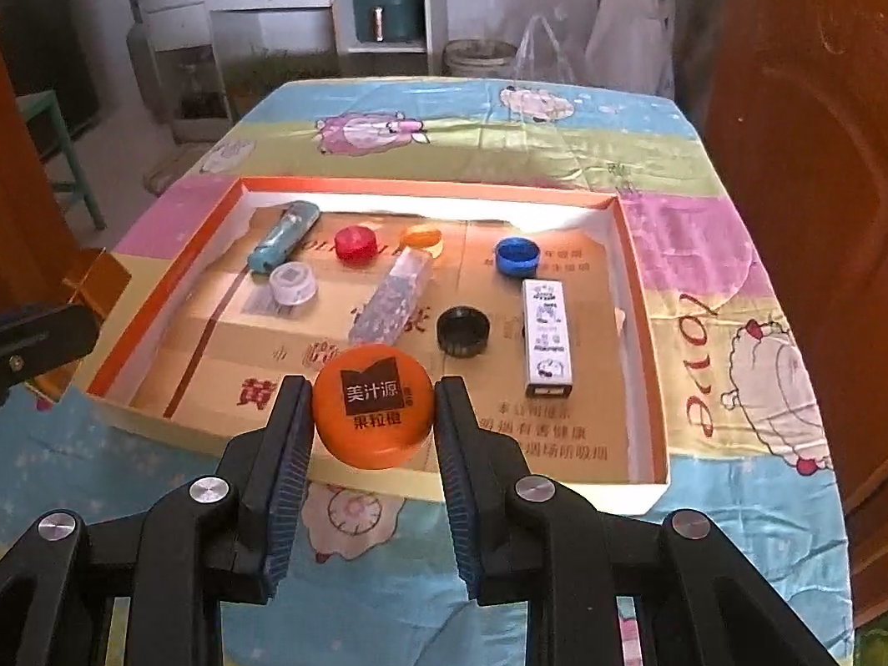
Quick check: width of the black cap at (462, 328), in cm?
3 cm
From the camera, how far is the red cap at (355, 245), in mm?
359 mm
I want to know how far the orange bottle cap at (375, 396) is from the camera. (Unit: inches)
5 in
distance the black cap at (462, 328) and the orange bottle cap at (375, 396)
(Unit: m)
0.18 m
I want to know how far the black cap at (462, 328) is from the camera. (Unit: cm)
29 cm
